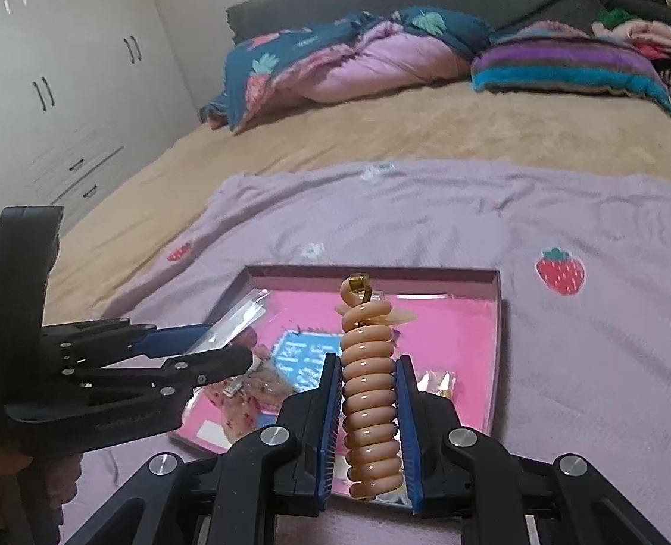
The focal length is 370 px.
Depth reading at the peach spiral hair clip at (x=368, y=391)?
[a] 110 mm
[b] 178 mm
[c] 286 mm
a
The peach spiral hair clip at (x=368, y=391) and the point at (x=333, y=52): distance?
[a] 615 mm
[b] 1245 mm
b
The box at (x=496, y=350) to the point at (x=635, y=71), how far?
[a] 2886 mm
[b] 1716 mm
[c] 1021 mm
c
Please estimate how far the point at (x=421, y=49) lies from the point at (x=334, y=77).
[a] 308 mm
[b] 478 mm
a
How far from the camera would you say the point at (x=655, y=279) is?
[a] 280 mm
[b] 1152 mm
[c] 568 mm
a
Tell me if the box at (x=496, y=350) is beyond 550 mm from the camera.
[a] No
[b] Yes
a
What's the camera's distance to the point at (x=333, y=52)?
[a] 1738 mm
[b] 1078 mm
b
